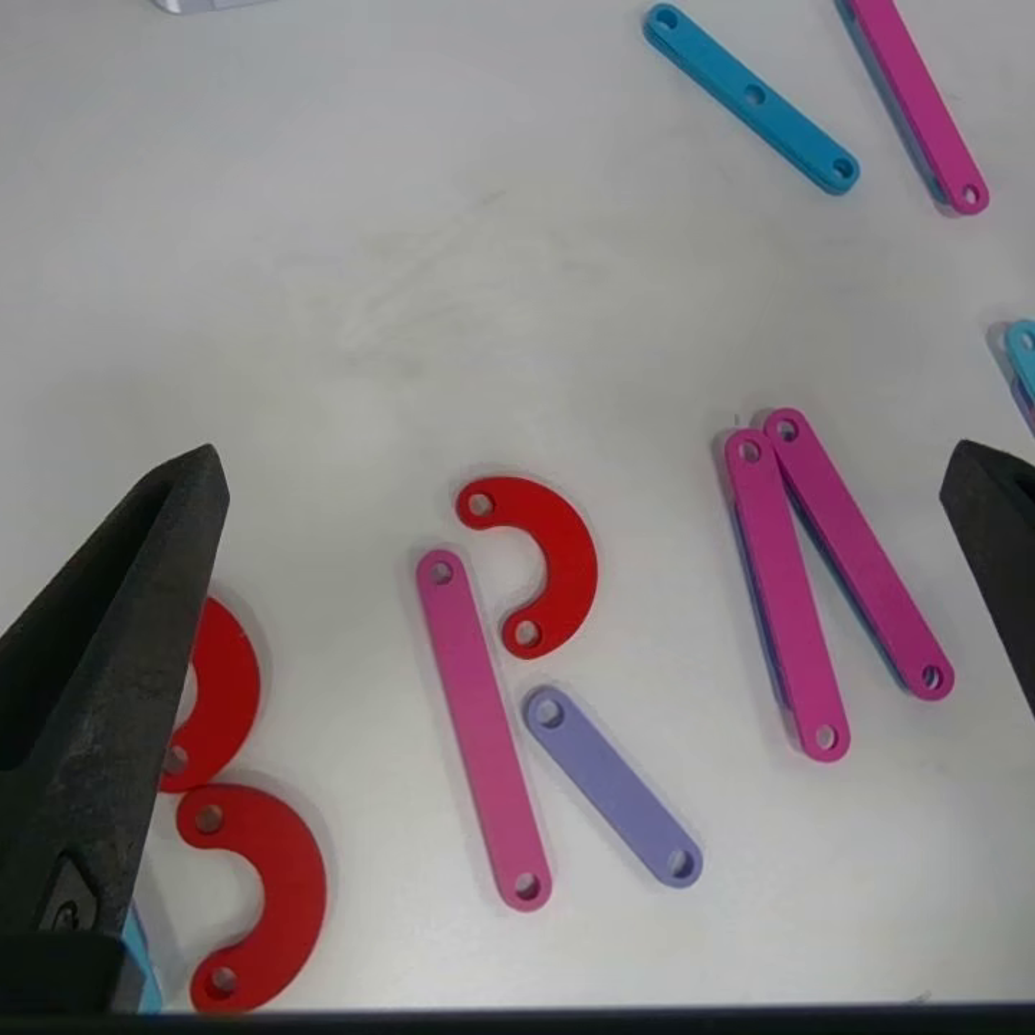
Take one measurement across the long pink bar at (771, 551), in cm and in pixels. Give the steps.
Physical span ≈ 12.9 cm
Opposite edges: (740, 432), (827, 761)
Span in pixels = √((827 - 740)² + (761 - 432)²) = 340 px
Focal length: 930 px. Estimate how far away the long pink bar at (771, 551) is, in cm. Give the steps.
Distance from the camera = focal length · physical span / span in pixels = 930 · 12.9 / 340 = 35.3 cm
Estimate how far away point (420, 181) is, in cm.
37.3
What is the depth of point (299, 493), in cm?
33.5
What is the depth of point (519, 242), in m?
0.376
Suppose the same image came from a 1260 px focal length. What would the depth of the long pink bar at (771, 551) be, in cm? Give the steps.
Distance from the camera = focal length · physical span / span in pixels = 1260 · 12.9 / 340 = 47.8 cm
